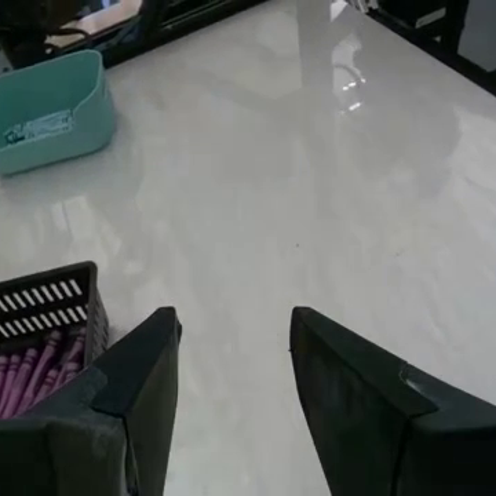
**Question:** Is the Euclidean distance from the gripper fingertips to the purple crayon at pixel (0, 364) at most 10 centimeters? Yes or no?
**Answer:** no

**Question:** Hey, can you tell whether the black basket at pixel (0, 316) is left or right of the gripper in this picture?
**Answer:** left

